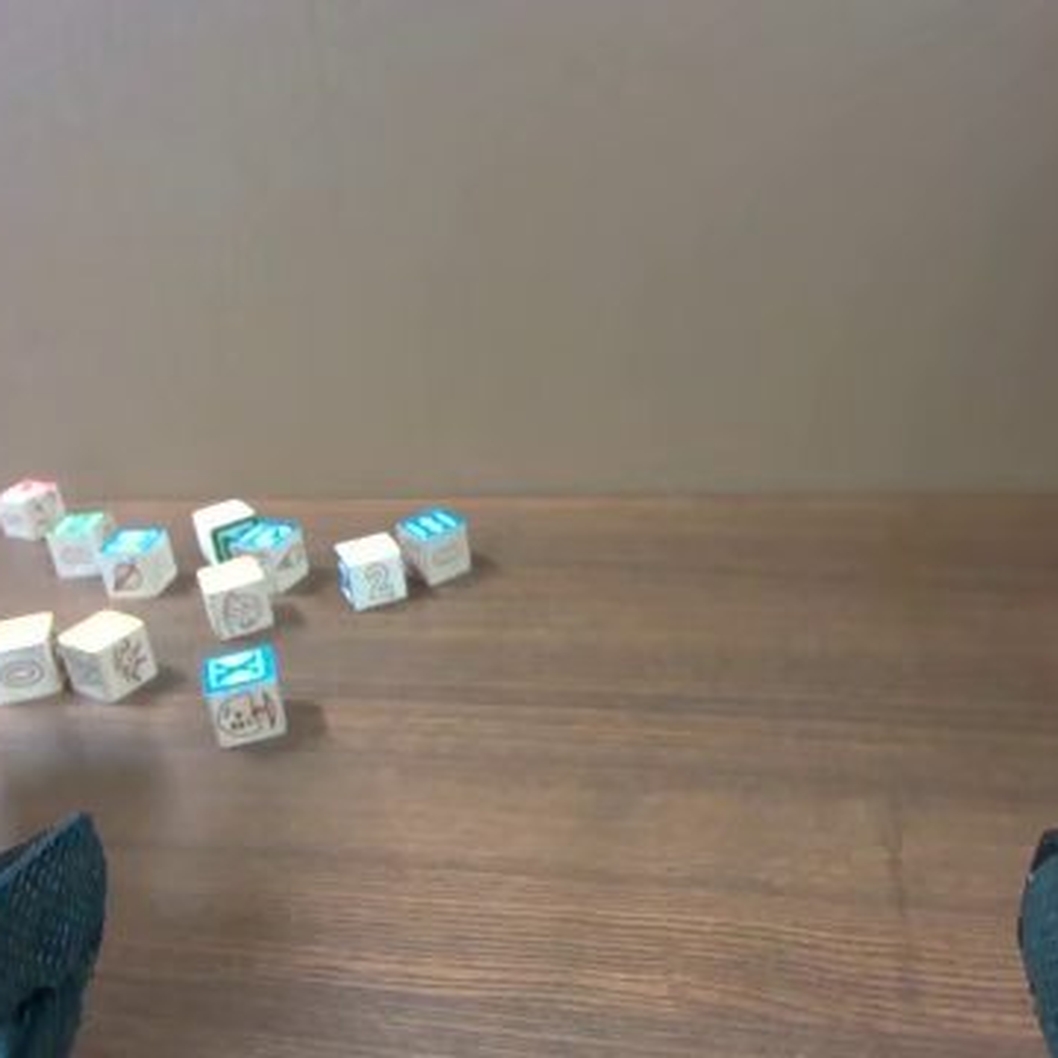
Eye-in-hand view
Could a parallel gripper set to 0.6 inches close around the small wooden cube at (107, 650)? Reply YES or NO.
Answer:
NO.
